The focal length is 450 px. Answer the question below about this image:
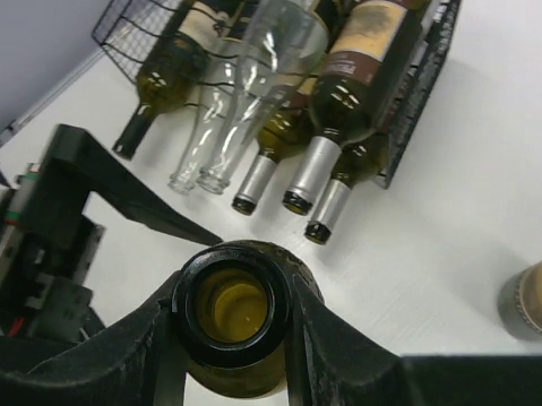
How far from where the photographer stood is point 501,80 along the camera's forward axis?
1.835 ft

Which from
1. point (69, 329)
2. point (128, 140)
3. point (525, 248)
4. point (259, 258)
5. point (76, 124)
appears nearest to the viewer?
point (259, 258)

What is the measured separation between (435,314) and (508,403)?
0.495 meters

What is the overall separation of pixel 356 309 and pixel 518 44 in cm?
39.0

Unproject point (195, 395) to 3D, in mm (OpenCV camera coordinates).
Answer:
(-9, 24, 54)

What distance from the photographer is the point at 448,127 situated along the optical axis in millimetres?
554

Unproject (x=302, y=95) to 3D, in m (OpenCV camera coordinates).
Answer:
(0.036, -0.122, 0.514)

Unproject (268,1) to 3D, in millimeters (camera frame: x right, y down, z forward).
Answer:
(-3, -206, 460)

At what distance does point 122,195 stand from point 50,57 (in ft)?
1.840

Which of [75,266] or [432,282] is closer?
[75,266]

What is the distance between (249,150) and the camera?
0.600 m

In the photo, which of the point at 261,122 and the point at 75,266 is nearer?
the point at 75,266

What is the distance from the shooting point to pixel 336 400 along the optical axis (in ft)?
0.104

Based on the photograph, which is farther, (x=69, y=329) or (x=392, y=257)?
(x=392, y=257)

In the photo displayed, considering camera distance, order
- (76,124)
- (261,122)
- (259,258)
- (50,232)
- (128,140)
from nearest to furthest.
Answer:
(259,258)
(50,232)
(261,122)
(128,140)
(76,124)

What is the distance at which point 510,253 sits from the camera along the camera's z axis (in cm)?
49.3

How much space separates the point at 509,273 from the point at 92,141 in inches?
17.59

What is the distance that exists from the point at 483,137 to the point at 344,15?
0.743 ft

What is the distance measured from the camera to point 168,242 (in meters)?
0.580

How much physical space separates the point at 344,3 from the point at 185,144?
0.282 metres

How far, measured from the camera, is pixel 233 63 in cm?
55.2

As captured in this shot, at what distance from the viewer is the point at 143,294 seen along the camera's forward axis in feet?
1.853

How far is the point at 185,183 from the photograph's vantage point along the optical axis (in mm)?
552
